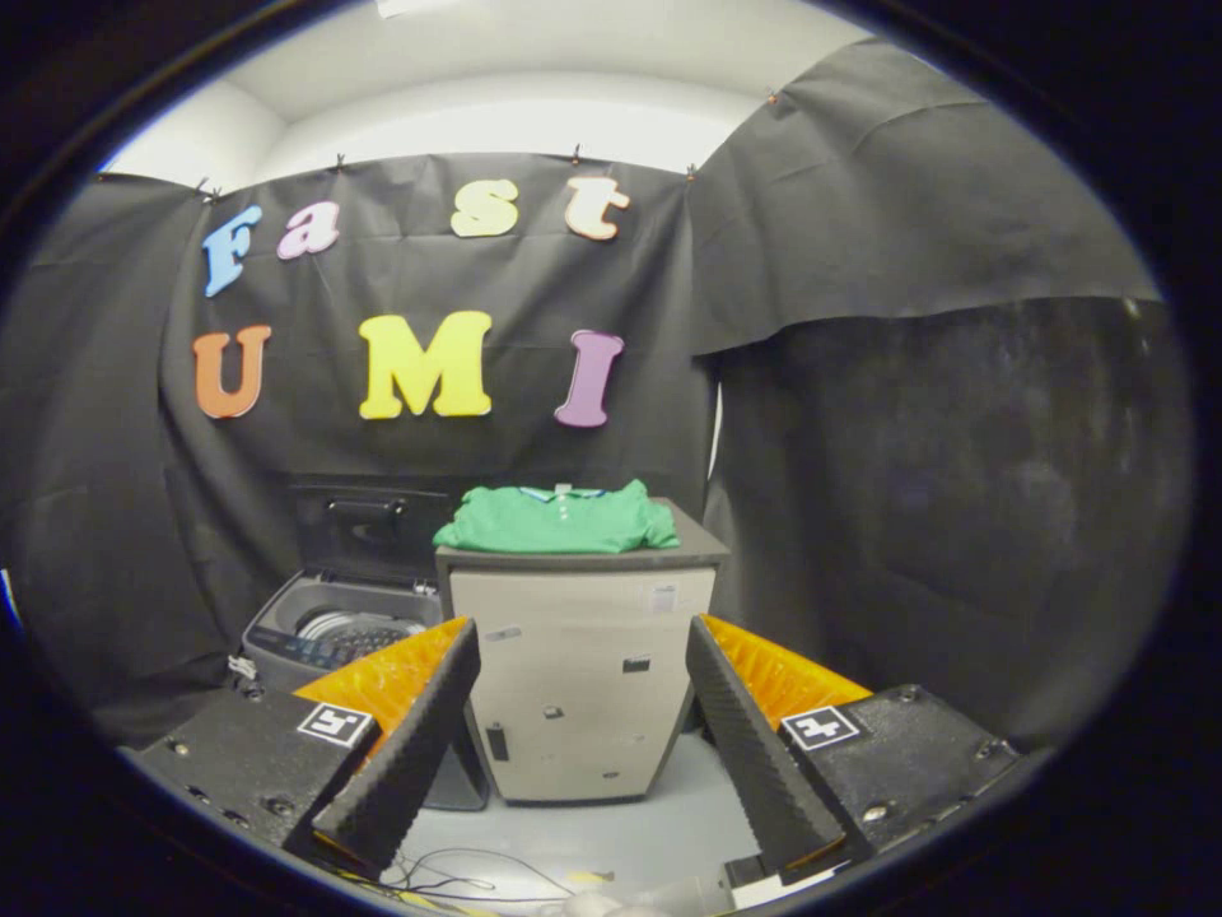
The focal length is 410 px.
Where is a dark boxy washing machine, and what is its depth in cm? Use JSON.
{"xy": [358, 600], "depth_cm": 70.2}
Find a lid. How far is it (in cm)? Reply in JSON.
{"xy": [369, 524], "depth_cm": 74.5}
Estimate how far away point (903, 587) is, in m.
0.48
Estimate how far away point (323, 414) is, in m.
0.95
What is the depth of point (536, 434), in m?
1.08
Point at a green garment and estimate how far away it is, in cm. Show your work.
Position in the image: (516, 520)
Opposite edges: (446, 525), (671, 514)
Apparent span = √((671 - 446)² + (525 - 514)²) = 225 px
True span ≈ 31.9 cm
Distance from the camera = focal length × true span / apparent span = 410 × 31.9 / 225 = 58.1 cm
